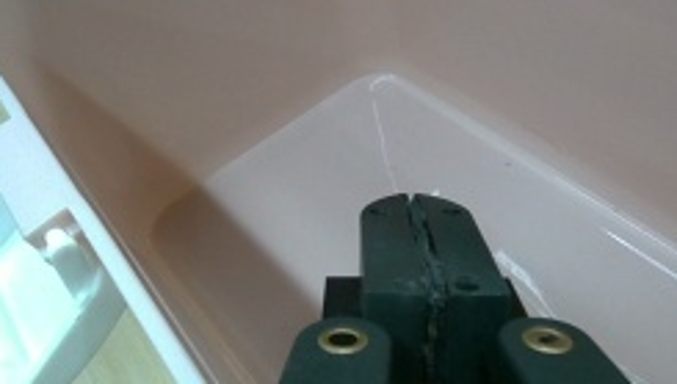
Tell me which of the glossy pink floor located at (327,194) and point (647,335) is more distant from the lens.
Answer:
The glossy pink floor located at (327,194)
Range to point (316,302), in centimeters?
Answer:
About 22.4 cm
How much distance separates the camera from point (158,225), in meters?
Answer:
About 0.261 m
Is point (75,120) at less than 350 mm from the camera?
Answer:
Yes
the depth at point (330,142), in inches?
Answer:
About 11.0 in
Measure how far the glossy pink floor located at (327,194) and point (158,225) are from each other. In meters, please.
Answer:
About 0.074 m
